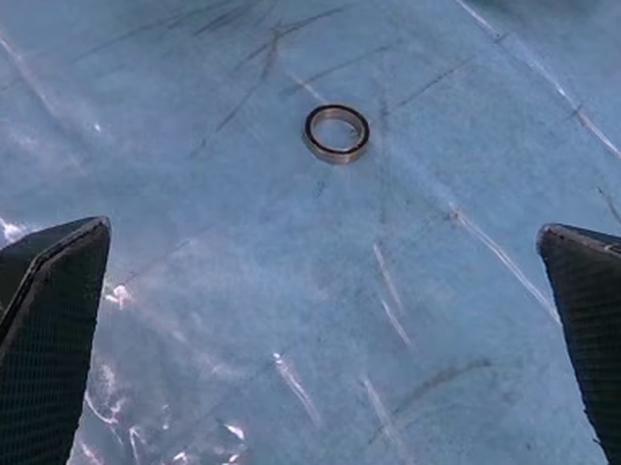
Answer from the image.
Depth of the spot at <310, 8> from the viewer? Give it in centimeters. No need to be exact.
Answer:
Close to 22 centimeters.
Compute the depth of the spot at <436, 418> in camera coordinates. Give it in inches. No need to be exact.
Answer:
It's roughly 6 inches from the lens.
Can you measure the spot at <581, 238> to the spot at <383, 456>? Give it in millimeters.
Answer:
It's about 83 millimeters.
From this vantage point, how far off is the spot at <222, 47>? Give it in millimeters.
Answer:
It's 207 millimeters away.
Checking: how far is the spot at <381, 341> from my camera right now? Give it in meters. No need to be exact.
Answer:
It's roughly 0.17 meters from the lens.
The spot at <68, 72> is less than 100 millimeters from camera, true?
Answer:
No
